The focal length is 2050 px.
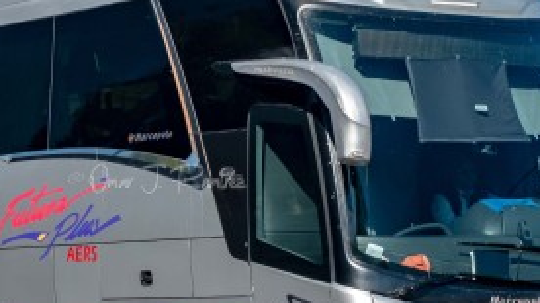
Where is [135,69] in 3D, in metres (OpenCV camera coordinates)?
(-1.06, -0.65, 16.16)

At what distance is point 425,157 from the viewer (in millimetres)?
14395

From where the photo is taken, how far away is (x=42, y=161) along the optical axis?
17280 millimetres

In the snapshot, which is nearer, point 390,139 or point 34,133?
point 390,139

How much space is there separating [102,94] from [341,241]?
127 inches

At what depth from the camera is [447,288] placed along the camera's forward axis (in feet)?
46.3

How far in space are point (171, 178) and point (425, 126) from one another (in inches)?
89.1

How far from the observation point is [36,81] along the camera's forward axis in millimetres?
17489

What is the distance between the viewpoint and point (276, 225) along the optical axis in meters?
14.8

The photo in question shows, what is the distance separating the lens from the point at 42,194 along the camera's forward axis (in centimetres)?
1728

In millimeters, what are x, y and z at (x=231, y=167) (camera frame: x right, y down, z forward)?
(-279, 115, 15054)

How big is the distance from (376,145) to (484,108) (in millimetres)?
938

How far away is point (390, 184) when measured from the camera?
14253 millimetres

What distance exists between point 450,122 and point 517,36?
1232 millimetres

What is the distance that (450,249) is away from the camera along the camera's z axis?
14207mm

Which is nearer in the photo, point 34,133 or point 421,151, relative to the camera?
point 421,151

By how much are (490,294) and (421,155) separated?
1073mm

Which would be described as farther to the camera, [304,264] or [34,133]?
[34,133]

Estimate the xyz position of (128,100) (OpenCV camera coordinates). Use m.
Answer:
(-1.12, -0.40, 16.22)

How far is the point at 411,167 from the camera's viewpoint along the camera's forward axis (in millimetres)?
14334

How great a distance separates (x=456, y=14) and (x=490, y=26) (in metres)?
0.27
